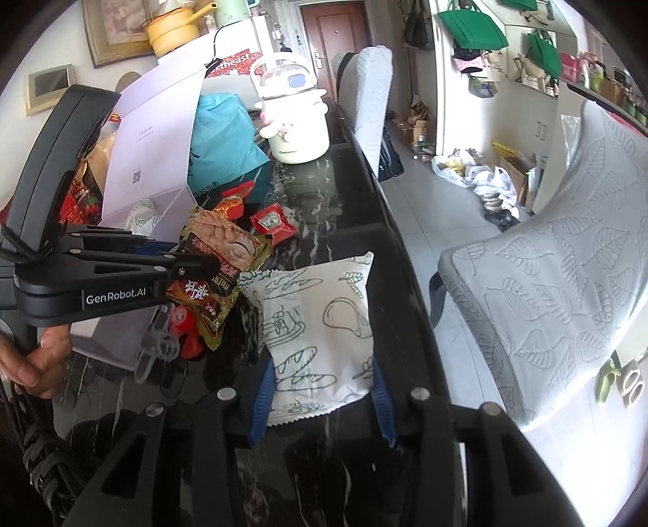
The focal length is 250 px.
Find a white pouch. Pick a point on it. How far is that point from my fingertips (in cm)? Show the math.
Where the fingertips would meet: pixel (323, 349), depth: about 12.9 cm
White pouch: pixel (320, 324), depth: about 10.8 cm
Ahead = object depth - fingertip depth = 10.8 - 12.9 = -2.1 cm
Right of the fingertips: about -0.1 cm
Down from the fingertips: about -1.7 cm
Distance = sqrt(ahead^2 + right^2 + down^2) = sqrt((-2.1)^2 + (-0.1)^2 + (-1.7)^2) = 2.7 cm
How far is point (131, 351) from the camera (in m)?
0.18
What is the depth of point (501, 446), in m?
0.04
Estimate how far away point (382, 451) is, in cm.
11.8
